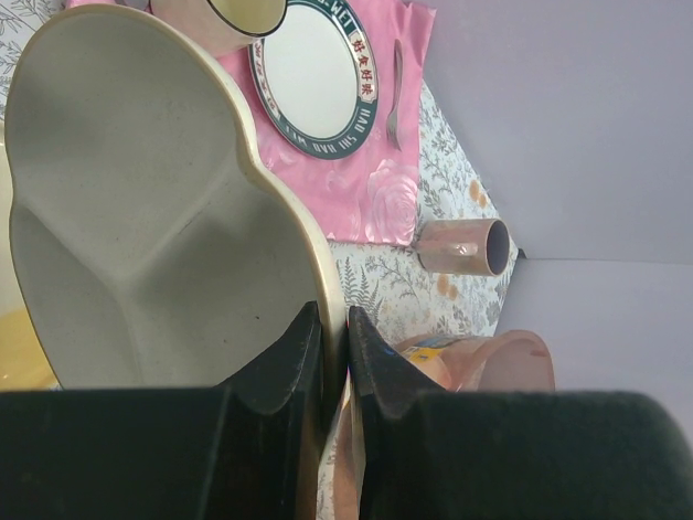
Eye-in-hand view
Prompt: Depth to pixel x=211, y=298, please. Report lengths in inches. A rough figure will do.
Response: 7 inches.

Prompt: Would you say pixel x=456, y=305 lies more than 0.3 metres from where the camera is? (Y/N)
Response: Y

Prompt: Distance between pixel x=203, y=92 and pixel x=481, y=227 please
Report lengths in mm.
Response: About 529 millimetres apart.

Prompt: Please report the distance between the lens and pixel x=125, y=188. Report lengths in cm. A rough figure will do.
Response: 19 centimetres or so.

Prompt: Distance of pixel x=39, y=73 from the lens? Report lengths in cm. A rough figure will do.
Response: 17 centimetres or so.

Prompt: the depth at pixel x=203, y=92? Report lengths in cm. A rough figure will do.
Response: It's about 15 centimetres away.

